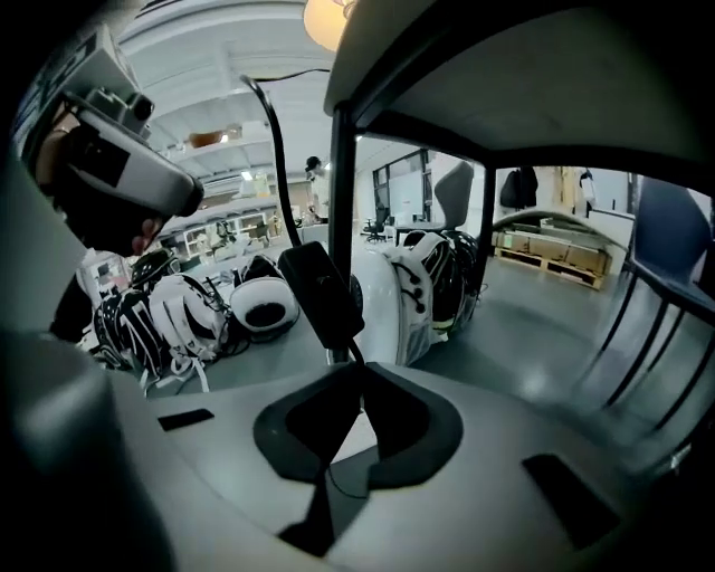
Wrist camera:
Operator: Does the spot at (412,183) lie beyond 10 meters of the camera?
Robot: no
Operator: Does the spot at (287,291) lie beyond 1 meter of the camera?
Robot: no
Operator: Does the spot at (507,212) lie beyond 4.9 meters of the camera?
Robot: no
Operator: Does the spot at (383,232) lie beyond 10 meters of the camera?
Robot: no
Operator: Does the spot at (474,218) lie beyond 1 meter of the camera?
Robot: yes
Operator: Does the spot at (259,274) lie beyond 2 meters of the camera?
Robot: no
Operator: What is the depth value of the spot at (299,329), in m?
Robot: roughly 0.88 meters
